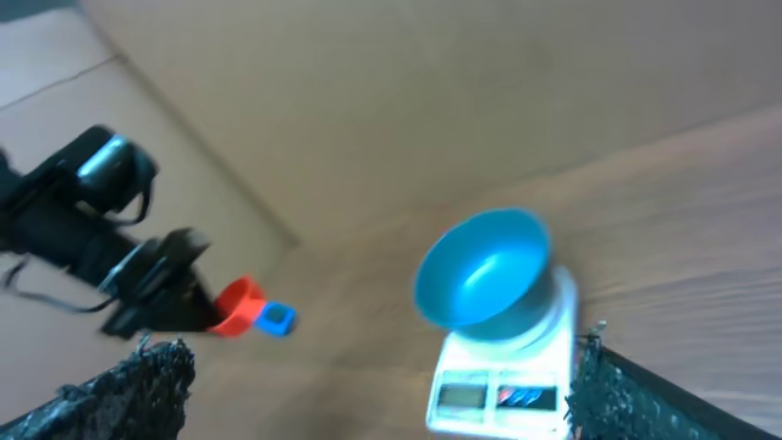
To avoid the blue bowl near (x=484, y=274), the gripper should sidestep left.
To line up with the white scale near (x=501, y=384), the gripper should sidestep right.
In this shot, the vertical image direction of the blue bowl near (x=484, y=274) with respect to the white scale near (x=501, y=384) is up.
